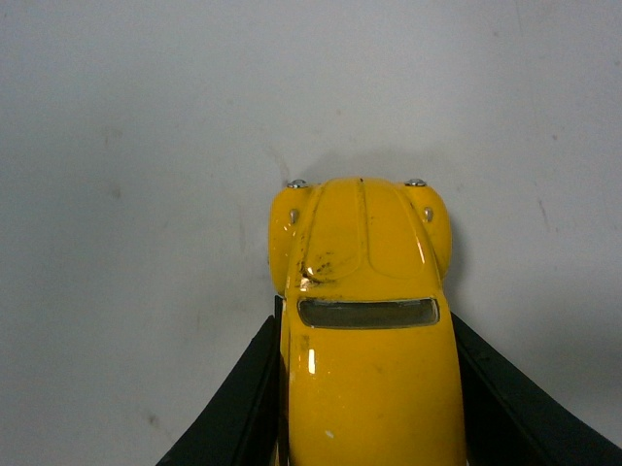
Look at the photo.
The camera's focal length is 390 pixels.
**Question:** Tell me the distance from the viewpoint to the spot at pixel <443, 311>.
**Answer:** 3.3 in.

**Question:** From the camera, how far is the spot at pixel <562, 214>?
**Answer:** 5.0 in.

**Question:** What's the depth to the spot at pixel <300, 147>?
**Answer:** 5.0 in.

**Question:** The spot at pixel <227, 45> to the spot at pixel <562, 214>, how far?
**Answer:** 5.1 in.

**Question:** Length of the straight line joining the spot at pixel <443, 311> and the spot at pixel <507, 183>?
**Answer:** 2.6 in.

